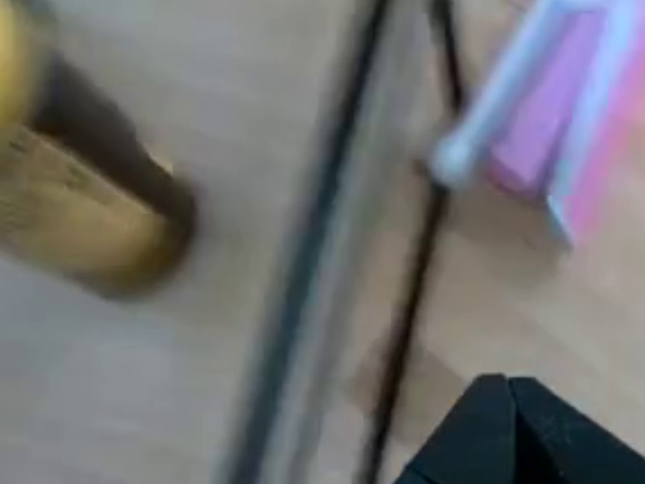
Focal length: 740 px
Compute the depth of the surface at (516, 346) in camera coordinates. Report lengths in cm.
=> 34.7 centimeters
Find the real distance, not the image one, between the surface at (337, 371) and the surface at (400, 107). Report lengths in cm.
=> 14.2 centimeters
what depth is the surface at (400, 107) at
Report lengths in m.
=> 0.393 meters
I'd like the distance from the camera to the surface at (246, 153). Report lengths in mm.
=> 405 millimeters
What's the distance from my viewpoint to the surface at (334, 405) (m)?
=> 0.359 meters
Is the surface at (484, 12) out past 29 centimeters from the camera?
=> yes
